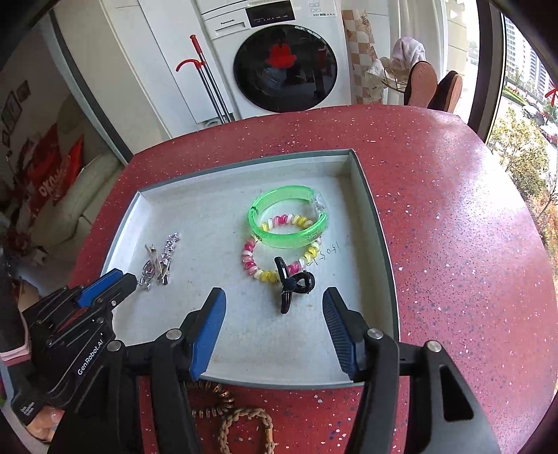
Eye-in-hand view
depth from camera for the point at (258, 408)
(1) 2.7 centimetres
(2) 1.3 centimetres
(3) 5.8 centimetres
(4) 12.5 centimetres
(4) 12.5 centimetres
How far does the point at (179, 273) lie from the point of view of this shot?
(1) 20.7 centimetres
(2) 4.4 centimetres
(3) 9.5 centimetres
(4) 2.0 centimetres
(1) 20.7 centimetres
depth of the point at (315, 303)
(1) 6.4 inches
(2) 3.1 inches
(1) 6.4 inches
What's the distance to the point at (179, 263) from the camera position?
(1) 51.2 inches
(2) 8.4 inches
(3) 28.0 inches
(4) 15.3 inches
(2) 8.4 inches
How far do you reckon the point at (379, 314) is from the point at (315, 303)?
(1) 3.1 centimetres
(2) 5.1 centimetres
(2) 5.1 centimetres
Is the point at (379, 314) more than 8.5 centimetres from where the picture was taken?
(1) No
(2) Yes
(2) Yes
